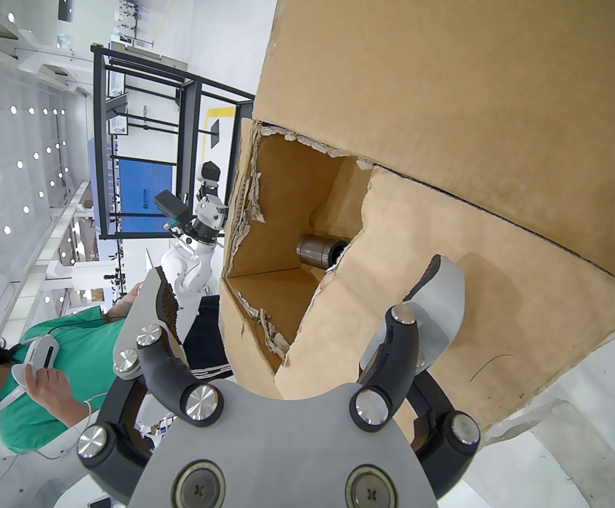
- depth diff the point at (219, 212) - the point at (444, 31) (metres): 0.37
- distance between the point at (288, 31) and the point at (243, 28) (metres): 2.67
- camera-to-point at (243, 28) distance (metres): 2.09
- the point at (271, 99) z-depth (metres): 0.22
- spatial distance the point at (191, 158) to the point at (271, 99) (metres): 0.97
